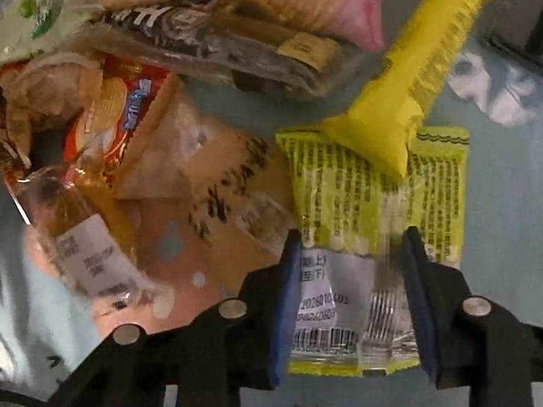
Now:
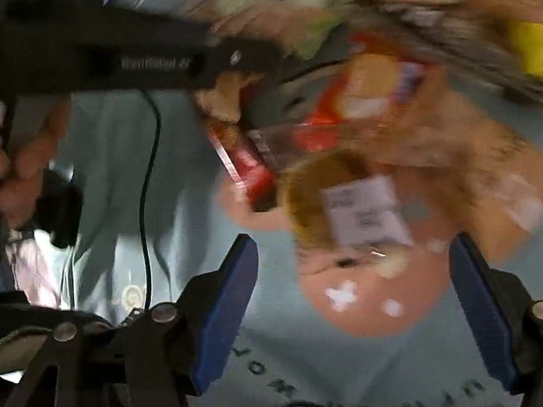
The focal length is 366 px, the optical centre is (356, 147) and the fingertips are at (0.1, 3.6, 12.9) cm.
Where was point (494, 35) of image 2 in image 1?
[236, 21]
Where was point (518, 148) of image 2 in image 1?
[259, 161]
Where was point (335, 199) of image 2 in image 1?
[66, 247]
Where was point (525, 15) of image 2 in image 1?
out of view
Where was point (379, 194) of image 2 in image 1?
[95, 239]
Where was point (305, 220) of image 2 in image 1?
[61, 269]
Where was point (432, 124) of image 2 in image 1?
[161, 148]
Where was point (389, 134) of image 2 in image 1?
[121, 167]
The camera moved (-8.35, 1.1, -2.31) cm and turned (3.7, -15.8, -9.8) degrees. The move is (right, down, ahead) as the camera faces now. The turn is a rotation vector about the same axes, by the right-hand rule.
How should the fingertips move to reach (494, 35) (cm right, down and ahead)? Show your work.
In image 1: (236, 21)
Lens distortion: too large to triangulate
Estimated depth ~ 18.7 cm
Right of the camera ~ 7.7 cm
Down from the camera ~ -6.2 cm
From the fingertips = (right, down, depth) - fingertips = (7.7, -6.2, 18.7) - (0.1, 3.6, 12.9) = (7.6, -9.8, 5.8) cm
Between the fingers? no
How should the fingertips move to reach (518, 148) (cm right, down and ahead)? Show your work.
In image 1: (259, 161)
Lens distortion: too large to triangulate
Estimated depth ~ 18.2 cm
Right of the camera ~ 8.6 cm
Down from the camera ~ 0.0 cm
From the fingertips = (right, down, depth) - fingertips = (8.6, 0.0, 18.2) - (0.1, 3.6, 12.9) = (8.5, -3.6, 5.3) cm
Between the fingers? no
